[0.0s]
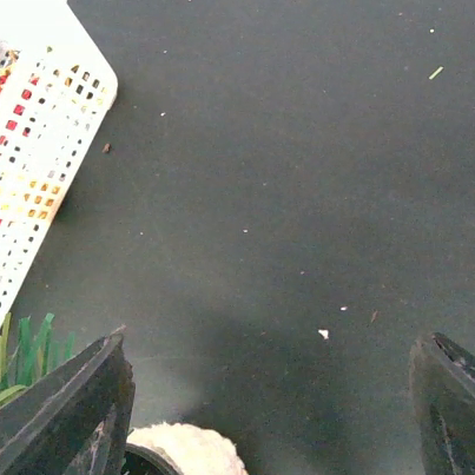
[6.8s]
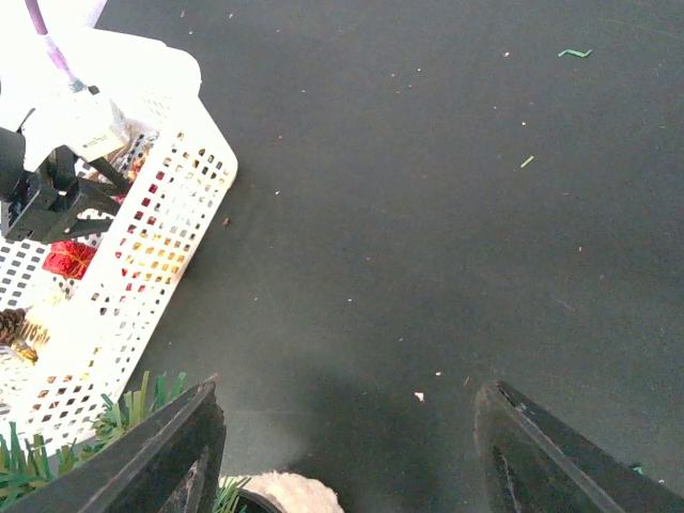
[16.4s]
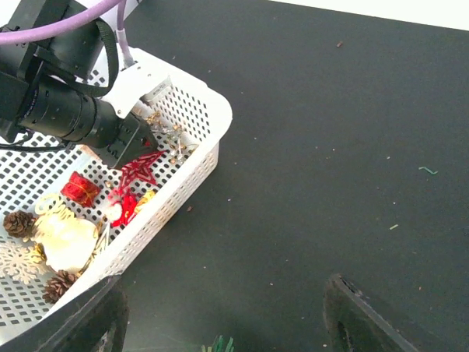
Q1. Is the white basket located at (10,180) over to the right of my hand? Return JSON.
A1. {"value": false}

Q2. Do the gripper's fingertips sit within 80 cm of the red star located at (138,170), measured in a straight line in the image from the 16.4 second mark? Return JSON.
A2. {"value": true}

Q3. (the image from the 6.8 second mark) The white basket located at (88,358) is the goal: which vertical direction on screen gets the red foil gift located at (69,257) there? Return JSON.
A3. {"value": "down"}

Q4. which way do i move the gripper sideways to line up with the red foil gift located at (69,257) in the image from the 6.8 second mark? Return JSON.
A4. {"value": "left"}

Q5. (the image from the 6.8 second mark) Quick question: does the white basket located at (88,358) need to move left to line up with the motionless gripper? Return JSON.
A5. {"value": false}

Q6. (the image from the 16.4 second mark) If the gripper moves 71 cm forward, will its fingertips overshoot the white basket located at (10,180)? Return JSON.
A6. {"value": true}

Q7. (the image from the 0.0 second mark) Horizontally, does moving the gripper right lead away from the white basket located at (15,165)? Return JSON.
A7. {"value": true}

